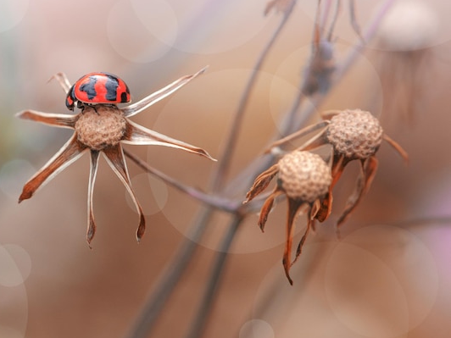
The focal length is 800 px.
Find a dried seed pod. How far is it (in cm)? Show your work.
Pixel: (297, 191)
Endpoints: (289, 281), (303, 151)
Size in pixels = √((303 - 289)² + (281 - 151)²) = 131 px
Real size ≈ 1.3 cm
Depth = focal length × real size / size in pixels = 800 × 1.3 / 131 = 7.9 cm
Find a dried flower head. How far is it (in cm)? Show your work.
Pixel: (105, 142)
Endpoints: (22, 190), (202, 71)
Size in pixels = √((202 - 22)² + (190 - 71)²) = 216 px
Real size ≈ 2.3 cm
Depth = focal length × real size / size in pixels = 800 × 2.3 / 216 = 8.5 cm
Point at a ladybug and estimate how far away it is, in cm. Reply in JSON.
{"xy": [97, 91], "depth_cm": 8.4}
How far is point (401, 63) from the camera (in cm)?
12.4
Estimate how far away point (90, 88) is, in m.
0.084
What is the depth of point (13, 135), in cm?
12.8
